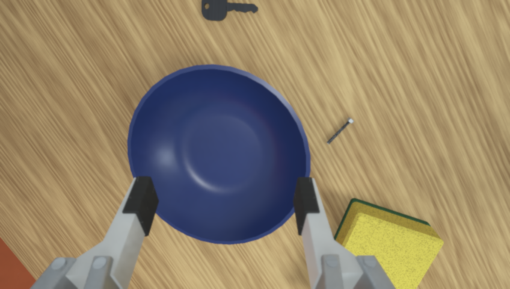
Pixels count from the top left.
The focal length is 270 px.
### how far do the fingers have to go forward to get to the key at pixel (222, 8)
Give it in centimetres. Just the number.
12.3

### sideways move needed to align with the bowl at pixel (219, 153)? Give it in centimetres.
left by 1.3

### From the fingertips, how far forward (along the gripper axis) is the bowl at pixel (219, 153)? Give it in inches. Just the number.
3.0

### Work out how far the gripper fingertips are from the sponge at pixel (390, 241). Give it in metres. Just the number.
0.139

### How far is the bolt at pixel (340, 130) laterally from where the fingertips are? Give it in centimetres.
right by 8.3

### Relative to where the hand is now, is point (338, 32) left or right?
right

